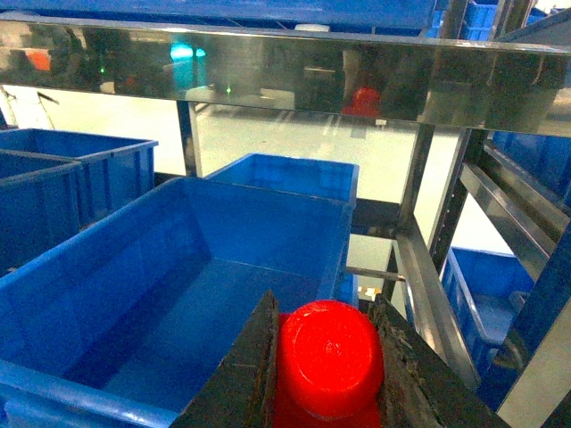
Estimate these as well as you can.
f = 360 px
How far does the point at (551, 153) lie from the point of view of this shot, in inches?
~25 inches.
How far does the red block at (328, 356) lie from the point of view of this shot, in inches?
~3 inches.
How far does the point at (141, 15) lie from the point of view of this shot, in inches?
~11 inches.
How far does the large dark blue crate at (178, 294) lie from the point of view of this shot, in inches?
~24 inches.
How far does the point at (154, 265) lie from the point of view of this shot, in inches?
~24 inches.
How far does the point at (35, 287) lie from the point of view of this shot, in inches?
~15 inches.
